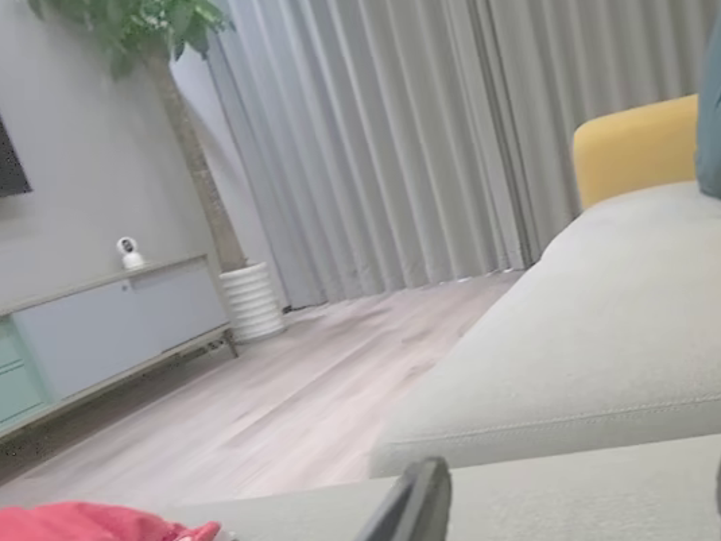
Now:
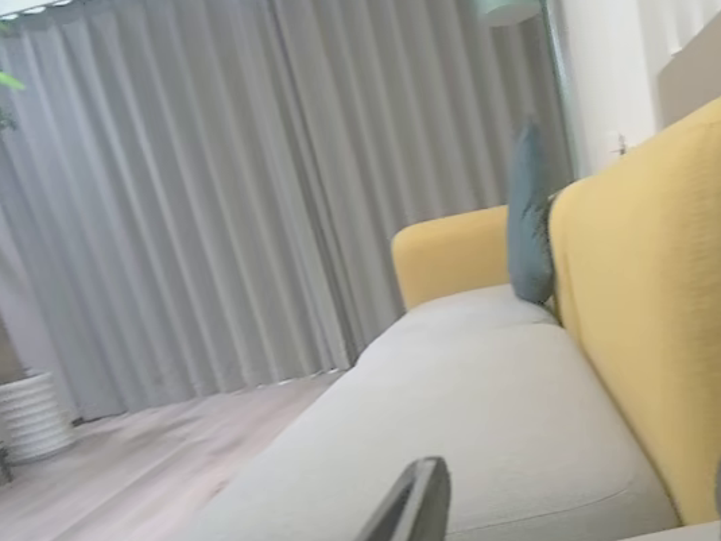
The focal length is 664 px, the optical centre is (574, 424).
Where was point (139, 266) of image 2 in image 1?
[337, 164]
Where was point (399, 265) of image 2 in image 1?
[578, 162]
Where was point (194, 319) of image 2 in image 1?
[385, 216]
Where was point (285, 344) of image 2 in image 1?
[464, 243]
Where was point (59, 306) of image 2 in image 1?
[271, 202]
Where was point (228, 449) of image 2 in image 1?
[417, 338]
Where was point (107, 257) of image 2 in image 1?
[310, 155]
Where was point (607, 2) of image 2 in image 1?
out of view
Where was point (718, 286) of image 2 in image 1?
out of view
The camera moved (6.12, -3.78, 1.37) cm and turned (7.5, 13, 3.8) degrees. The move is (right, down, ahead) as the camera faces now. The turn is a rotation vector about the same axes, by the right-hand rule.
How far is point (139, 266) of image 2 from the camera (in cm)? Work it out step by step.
In image 1: (337, 164)
Lens distortion: small
With the camera's turn undone = (337, 164) rotated by (-7.5, -13, -3.8) degrees = (148, 258)
Disparity in x = 148 - 139 = 9 px, too small to triangulate
Estimated depth ≈ 354.8 cm
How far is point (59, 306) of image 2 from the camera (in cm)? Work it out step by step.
In image 1: (271, 202)
Lens distortion: too large to triangulate
Estimated depth ≈ 356.2 cm
